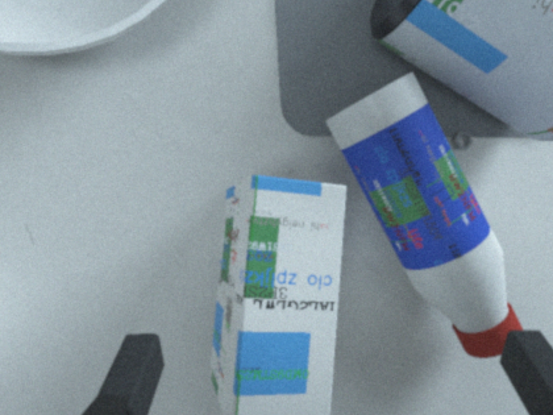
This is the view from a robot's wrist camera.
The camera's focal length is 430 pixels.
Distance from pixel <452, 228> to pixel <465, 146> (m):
0.071 metres
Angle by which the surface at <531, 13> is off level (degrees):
32°
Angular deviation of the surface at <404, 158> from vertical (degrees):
64°
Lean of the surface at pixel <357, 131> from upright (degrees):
31°
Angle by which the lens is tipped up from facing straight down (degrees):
15°
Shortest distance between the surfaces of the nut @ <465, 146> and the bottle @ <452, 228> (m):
0.027 metres
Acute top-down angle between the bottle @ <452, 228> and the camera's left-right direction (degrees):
60°
